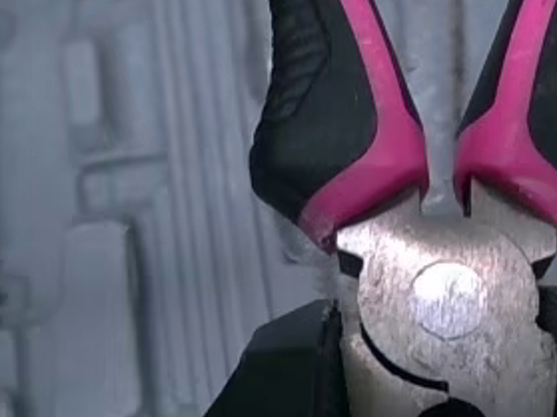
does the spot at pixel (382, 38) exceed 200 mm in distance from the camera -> No.
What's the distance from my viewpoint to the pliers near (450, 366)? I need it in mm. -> The pliers near (450, 366) sits about 83 mm away.
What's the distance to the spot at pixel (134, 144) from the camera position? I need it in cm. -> That's 21 cm.
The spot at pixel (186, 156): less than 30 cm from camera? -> Yes.
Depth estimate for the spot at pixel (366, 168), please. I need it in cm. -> The camera is 9 cm from the spot at pixel (366, 168).
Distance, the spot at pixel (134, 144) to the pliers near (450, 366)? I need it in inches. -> Estimated: 5 in.
